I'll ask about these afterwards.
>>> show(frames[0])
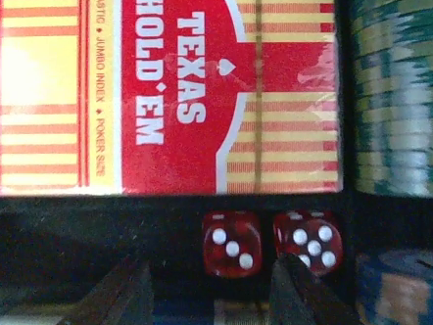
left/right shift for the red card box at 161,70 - left 13 mm
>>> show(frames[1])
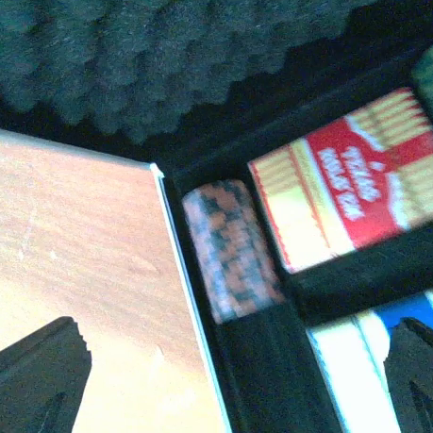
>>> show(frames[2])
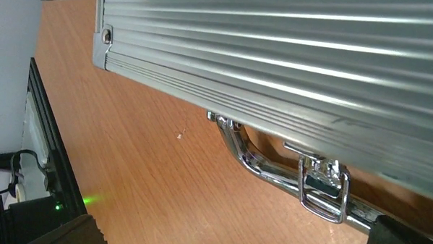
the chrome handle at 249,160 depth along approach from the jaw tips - 47 mm
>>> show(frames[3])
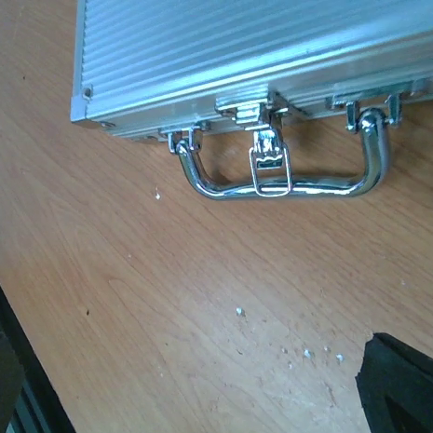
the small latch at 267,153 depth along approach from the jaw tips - 99 mm
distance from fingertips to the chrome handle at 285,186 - 107 mm
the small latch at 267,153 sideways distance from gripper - right 37 mm
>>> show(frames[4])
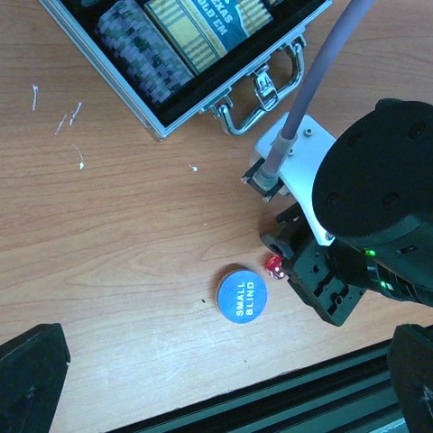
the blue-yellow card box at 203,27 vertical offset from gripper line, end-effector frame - up 92 mm
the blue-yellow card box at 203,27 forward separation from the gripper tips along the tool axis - 250 mm
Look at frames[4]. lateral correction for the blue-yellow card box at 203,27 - left
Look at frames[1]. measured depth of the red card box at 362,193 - 184 mm
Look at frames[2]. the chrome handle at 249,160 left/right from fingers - right 7 mm
